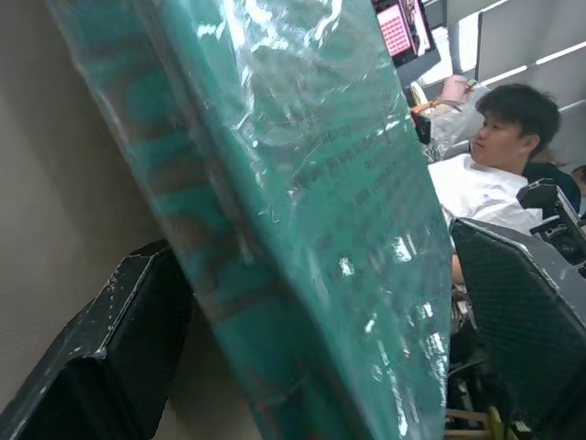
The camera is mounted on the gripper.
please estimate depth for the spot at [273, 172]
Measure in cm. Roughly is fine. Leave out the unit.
7
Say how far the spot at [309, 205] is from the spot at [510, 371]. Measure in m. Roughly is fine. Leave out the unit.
0.05
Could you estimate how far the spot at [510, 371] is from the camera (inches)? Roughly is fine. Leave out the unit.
3
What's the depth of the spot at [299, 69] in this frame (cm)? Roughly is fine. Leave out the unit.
9
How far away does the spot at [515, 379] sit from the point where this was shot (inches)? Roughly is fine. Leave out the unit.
3
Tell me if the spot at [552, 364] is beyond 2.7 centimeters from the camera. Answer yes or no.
Yes
